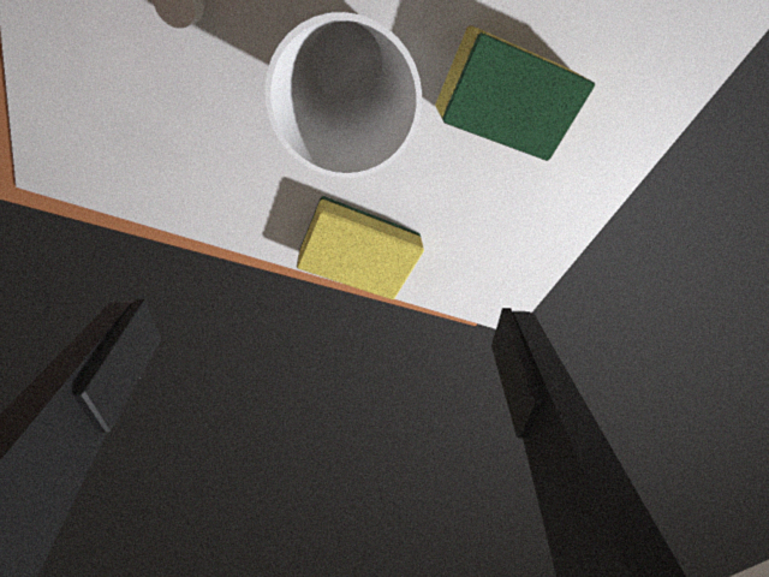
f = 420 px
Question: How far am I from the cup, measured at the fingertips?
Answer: It measures 27.6 centimeters.

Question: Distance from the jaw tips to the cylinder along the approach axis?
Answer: 25.3 centimeters more.

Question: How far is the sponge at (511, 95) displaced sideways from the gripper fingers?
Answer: Something like 10.4 centimeters right.

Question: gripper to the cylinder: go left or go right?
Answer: It's left for the cylinder.

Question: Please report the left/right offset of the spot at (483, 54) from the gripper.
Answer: Best guess: 8.1 centimeters right.

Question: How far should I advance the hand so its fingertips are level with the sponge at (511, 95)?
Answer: Something like 24.4 centimeters.

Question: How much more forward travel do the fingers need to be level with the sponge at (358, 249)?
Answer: The sponge at (358, 249) is 24.8 centimeters ahead.

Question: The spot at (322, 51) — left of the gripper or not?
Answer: yes

